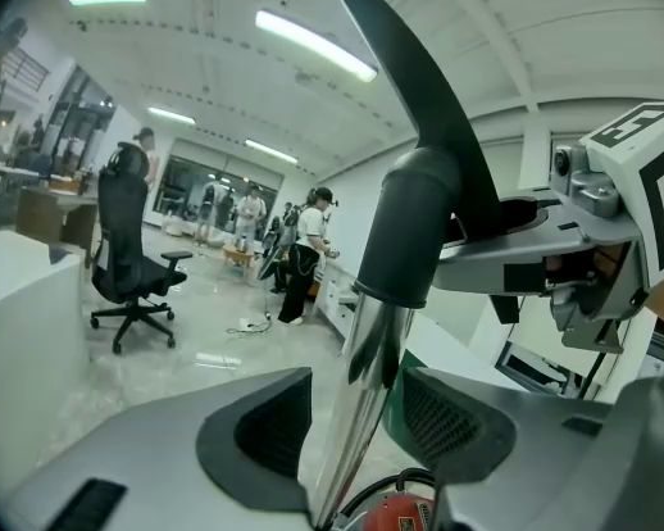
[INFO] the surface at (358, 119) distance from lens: 2.31 metres
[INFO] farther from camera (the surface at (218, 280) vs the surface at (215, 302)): The surface at (218, 280)
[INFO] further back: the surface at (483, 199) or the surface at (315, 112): The surface at (315, 112)
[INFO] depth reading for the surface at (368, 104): 2.19 metres
